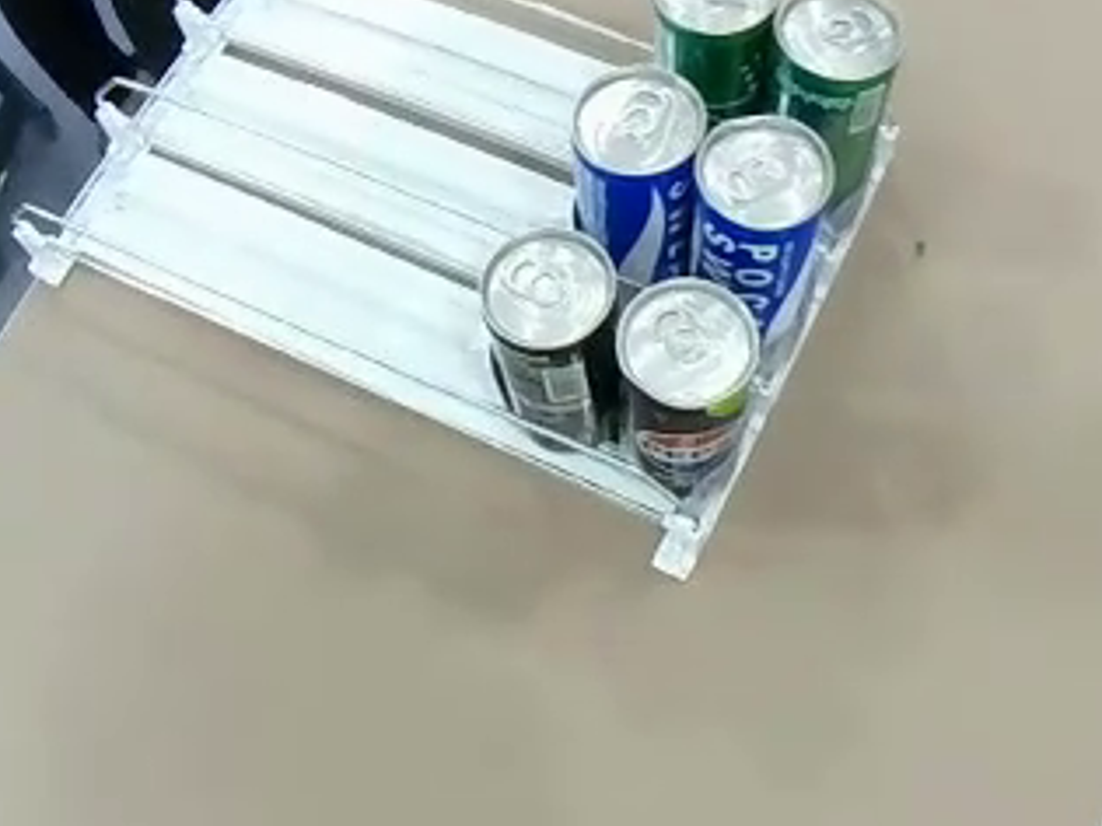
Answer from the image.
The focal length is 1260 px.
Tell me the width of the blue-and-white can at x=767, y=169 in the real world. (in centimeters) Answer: 4.4 centimeters
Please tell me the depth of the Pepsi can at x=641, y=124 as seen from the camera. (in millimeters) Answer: 464 millimeters
